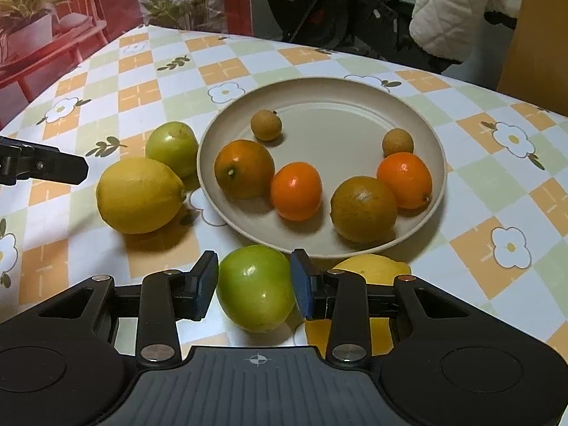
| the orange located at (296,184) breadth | 3 centimeters |
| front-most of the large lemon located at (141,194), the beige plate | the large lemon |
